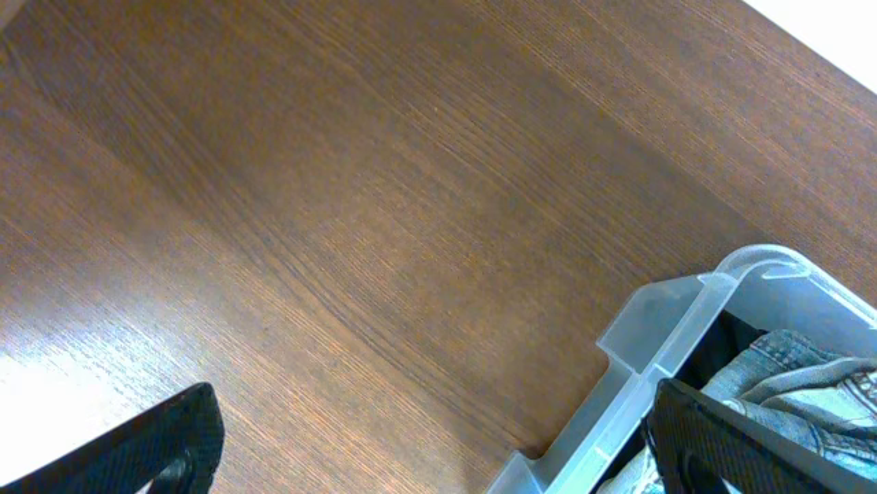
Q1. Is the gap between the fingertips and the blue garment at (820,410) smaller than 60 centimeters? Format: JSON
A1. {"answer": true}

